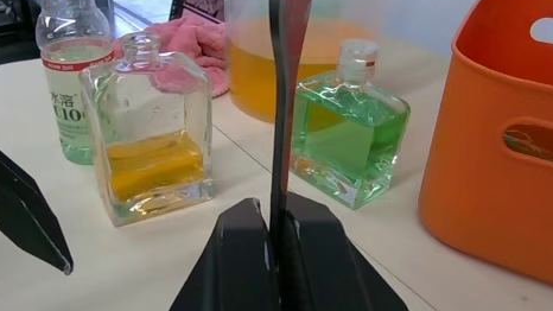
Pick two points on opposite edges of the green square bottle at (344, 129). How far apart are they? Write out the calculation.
Real span ≈ 12.9 cm
Endpoints: (327, 192), (370, 42)
Apparent span = √((370 - 327)² + (192 - 42)²) = 156 px
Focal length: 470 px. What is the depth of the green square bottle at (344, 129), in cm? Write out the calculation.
Distance from the camera = focal length × real span / apparent span = 470 × 12.9 / 156 = 38.9 cm
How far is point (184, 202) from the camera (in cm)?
38.6
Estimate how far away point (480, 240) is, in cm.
32.9
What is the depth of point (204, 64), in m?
0.59
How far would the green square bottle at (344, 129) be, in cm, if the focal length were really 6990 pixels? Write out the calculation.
Distance from the camera = focal length × real span / apparent span = 6990 × 12.9 / 156 = 578.0 cm
